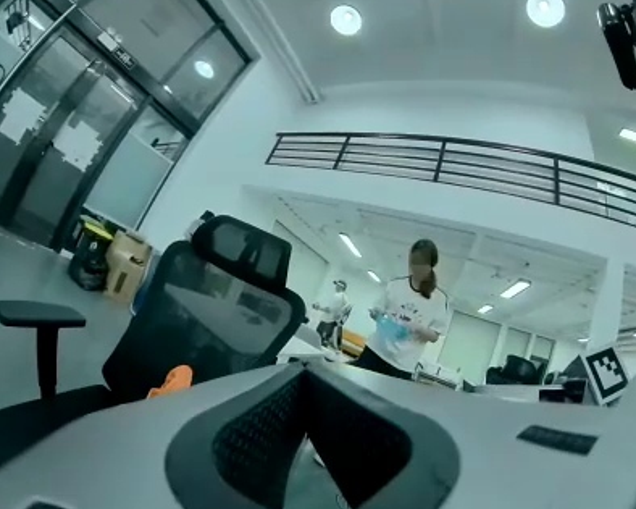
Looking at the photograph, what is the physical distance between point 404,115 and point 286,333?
4.043 metres

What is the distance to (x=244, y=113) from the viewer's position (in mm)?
3771

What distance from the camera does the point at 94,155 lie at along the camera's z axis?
2.322m

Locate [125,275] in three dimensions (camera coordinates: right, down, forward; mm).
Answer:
(-2271, 285, 2426)

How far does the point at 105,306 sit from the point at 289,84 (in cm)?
495.0

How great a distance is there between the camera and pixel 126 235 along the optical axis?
2686 mm

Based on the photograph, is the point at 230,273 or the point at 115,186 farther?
the point at 115,186

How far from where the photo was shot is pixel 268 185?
3932 mm

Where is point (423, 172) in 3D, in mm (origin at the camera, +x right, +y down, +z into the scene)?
(1434, -1093, 3039)

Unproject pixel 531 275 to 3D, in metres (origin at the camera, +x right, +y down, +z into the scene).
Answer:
(3.319, 0.381, 3.134)

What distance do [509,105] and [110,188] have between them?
595.0 centimetres

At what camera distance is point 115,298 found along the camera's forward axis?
7.715ft

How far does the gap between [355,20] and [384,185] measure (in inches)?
105.88

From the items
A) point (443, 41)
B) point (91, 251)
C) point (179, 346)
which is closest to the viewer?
point (179, 346)

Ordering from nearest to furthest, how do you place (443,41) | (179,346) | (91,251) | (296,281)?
(179,346)
(91,251)
(443,41)
(296,281)

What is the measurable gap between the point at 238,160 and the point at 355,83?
263.8cm

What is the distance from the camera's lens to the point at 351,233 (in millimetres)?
5067

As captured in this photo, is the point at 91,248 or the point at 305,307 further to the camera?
the point at 91,248

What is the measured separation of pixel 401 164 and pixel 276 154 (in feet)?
7.750

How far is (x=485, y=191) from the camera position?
2444 millimetres

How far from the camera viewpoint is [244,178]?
166.28 inches

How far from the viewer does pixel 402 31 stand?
2.975 m

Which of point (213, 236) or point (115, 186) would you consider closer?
point (213, 236)
